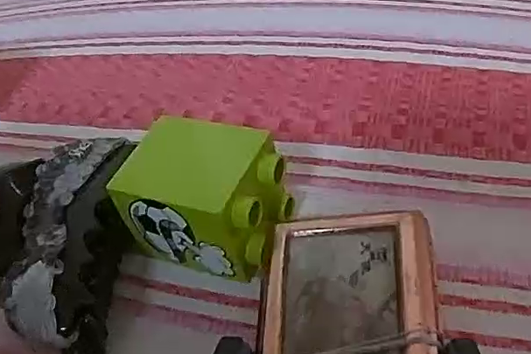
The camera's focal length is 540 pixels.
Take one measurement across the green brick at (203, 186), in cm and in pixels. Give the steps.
True size ≈ 4.2 cm
Edge pixels: (179, 264), (223, 124)
Size in pixels = √((223 − 179)² + (264 − 124)²) = 147 px
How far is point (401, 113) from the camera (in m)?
0.191
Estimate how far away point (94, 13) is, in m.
0.282
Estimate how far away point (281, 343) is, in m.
0.119
